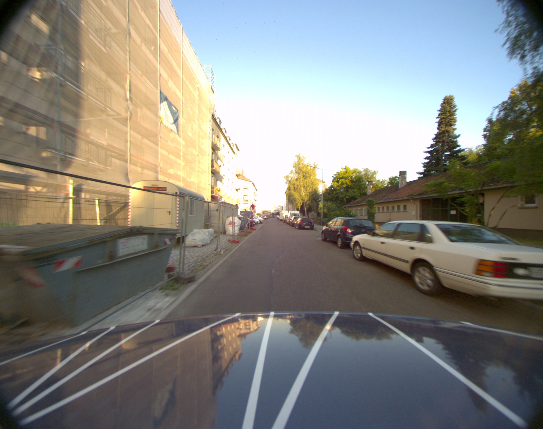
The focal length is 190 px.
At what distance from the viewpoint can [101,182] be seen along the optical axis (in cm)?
958

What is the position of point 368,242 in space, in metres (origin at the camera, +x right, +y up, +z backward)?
(2.87, -0.77, -5.68)

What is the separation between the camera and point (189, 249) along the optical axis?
28.6ft

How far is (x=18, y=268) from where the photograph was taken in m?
1.96

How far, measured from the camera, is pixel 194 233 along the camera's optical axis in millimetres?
10202

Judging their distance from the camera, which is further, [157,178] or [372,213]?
[372,213]

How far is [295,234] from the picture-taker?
1584cm

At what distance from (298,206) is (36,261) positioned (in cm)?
5576

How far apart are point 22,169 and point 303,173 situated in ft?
160

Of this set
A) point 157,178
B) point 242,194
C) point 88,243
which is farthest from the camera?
point 242,194

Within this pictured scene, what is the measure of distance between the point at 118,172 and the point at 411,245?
45.1ft

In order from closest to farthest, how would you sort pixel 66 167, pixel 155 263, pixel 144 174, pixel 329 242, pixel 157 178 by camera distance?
pixel 155 263 → pixel 66 167 → pixel 329 242 → pixel 144 174 → pixel 157 178

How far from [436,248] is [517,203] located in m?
14.7

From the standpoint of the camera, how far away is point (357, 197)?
41.1 metres

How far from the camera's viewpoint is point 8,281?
2.02m

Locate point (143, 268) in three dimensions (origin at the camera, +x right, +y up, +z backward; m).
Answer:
(-2.57, -1.03, -3.80)

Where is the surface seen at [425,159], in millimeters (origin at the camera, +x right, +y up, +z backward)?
(27383, 10270, -34111)

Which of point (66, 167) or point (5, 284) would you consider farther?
point (66, 167)

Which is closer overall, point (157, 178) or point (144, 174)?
point (144, 174)

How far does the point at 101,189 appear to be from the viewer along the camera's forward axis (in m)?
9.57

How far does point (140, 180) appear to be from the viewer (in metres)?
12.2

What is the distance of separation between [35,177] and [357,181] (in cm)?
4617

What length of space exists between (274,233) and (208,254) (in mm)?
9322
